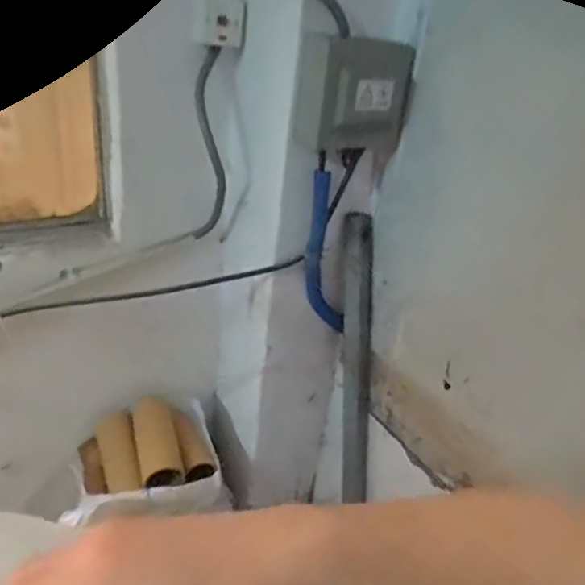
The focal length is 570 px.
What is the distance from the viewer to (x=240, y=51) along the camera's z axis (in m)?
1.114

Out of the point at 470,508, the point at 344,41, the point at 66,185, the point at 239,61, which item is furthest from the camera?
the point at 66,185

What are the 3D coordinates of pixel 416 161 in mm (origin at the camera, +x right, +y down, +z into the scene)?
(215, -227, 992)

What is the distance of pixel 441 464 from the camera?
1162mm

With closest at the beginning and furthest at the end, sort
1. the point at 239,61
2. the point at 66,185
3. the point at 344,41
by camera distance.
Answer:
the point at 344,41 < the point at 239,61 < the point at 66,185

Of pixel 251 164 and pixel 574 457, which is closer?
pixel 574 457

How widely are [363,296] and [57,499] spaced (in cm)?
81.7

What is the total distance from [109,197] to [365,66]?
1.955ft

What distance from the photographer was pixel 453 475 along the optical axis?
1144 millimetres

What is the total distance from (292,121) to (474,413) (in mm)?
641

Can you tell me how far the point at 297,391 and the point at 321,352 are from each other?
4.91 inches

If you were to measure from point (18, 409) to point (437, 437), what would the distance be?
0.873 m

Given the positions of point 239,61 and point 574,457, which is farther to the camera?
point 239,61

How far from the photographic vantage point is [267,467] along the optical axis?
4.641ft

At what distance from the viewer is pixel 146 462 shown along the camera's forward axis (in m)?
1.243

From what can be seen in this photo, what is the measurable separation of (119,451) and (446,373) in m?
0.726

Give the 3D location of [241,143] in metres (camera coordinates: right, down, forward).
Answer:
(-0.107, -0.311, 1.196)

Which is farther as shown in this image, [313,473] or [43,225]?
[313,473]

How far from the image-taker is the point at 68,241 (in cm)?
118.2

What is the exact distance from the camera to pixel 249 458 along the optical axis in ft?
4.667

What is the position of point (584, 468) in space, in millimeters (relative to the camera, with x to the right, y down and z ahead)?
(467, 281, 914)

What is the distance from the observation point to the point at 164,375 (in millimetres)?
1329

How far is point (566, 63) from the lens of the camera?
50.2 centimetres
